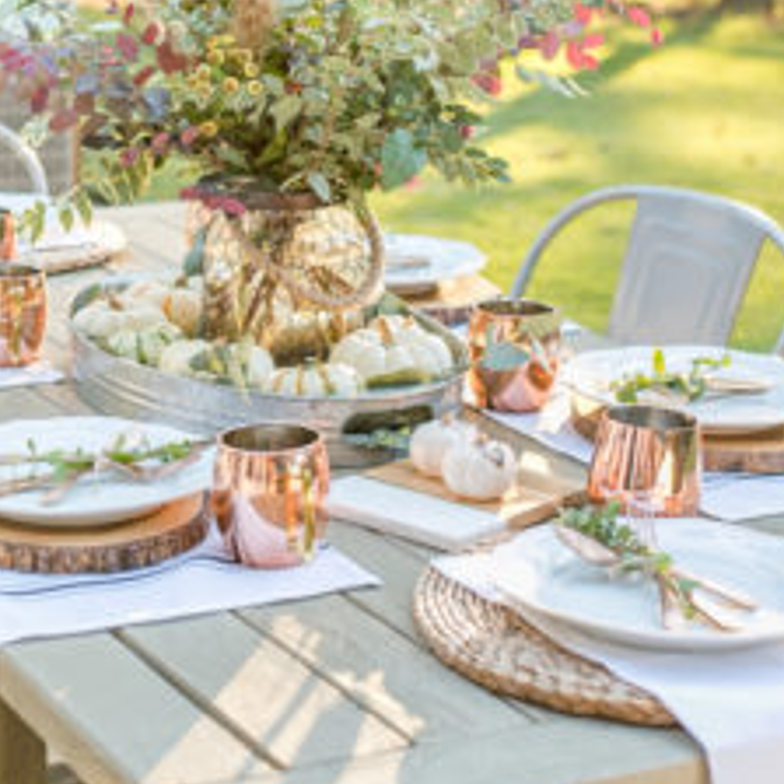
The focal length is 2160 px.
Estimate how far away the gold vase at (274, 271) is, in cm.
242.4
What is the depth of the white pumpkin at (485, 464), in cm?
217.6
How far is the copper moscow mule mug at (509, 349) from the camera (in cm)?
247.5
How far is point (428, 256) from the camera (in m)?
3.026
